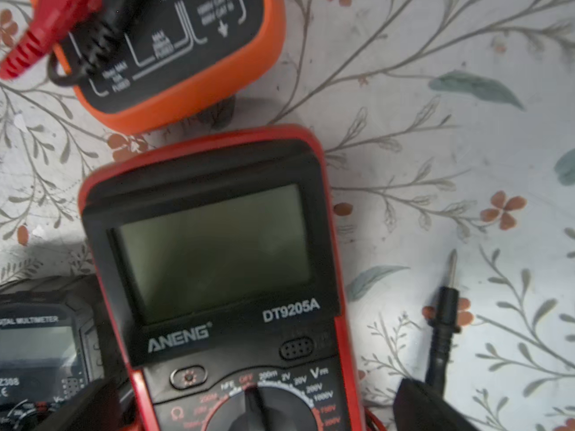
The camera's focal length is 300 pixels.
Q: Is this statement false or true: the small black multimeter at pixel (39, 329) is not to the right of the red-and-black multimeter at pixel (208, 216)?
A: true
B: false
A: A: true
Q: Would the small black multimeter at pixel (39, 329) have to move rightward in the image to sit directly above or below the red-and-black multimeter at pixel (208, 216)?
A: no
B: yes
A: B: yes
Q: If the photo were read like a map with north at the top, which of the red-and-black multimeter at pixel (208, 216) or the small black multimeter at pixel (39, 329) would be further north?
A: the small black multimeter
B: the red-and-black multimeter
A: B: the red-and-black multimeter
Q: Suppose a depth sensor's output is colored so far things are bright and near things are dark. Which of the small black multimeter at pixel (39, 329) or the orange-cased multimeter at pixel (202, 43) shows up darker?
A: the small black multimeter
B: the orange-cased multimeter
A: B: the orange-cased multimeter
